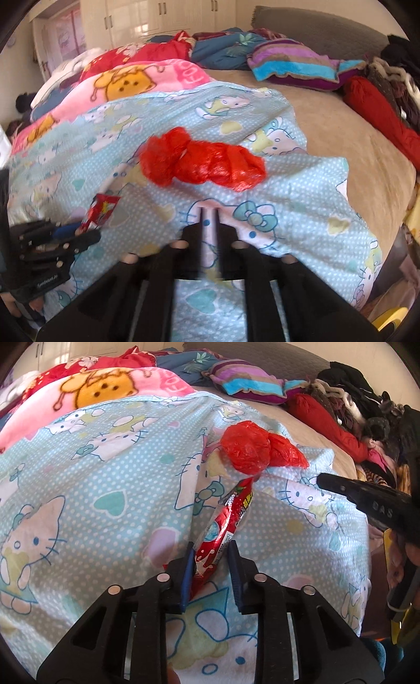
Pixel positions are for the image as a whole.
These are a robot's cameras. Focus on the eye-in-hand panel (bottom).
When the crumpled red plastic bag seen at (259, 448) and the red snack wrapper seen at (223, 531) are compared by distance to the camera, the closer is the red snack wrapper.
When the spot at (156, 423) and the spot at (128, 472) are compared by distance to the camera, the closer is the spot at (128, 472).
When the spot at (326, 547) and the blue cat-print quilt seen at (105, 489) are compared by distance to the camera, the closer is the blue cat-print quilt seen at (105, 489).
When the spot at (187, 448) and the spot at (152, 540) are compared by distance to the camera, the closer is the spot at (152, 540).
